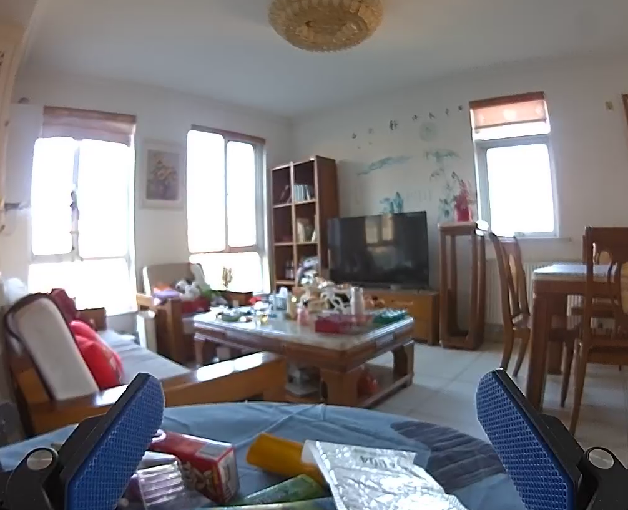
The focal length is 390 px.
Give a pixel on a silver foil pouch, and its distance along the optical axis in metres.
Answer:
(395, 499), 0.208 metres

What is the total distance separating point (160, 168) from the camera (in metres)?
3.813

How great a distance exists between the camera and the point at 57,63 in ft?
8.759

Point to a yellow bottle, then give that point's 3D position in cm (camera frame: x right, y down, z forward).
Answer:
[279,452], at (-3.2, 18.2, 32.4)

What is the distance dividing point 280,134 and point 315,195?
3.992 feet

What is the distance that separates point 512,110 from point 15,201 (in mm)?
4594

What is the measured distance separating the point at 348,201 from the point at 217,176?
1.586m

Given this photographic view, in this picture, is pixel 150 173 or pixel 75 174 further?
pixel 150 173

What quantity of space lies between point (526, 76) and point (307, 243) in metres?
3.133

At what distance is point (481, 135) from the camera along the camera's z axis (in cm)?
351.3

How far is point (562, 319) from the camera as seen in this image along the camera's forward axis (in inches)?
73.45

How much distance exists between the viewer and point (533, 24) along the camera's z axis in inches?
93.98

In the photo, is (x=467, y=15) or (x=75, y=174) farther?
(x=75, y=174)

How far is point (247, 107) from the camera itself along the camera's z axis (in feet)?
15.511

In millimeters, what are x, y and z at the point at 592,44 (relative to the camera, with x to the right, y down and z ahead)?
(2472, -1931, 2401)

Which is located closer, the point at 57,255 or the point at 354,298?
the point at 354,298

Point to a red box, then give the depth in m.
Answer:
[201,464], 0.267 m

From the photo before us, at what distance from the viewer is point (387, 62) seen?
347.0cm

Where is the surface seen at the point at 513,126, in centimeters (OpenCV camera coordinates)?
(194.3, -127.9, 328.2)

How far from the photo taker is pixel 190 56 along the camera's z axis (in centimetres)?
316.6
